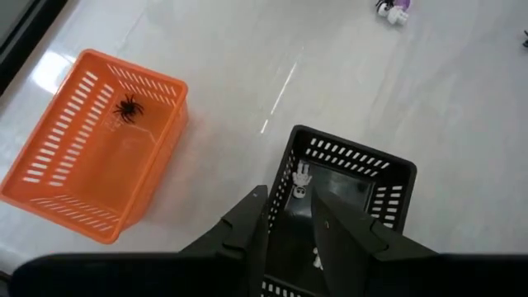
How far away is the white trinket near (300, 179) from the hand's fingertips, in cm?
16.0 cm.
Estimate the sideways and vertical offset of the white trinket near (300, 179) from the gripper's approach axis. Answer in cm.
Right 2.4 cm, down 6.3 cm.
